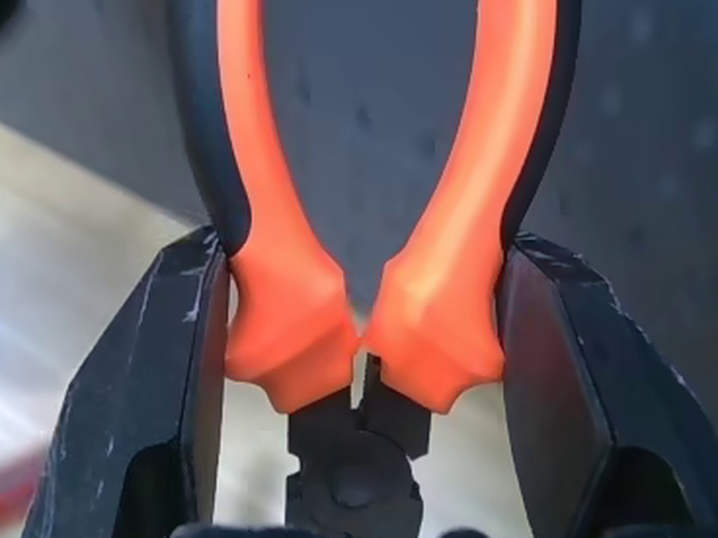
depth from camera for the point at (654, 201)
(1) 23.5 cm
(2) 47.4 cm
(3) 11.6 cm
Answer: (1) 23.5 cm
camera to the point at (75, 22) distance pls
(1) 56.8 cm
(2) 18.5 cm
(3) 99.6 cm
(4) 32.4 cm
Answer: (4) 32.4 cm
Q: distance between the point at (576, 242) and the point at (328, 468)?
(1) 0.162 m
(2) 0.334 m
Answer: (1) 0.162 m
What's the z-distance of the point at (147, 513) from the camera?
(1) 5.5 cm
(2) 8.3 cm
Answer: (2) 8.3 cm
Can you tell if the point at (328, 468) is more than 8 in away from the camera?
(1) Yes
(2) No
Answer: (2) No
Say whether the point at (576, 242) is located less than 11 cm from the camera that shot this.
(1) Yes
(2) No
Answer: (2) No
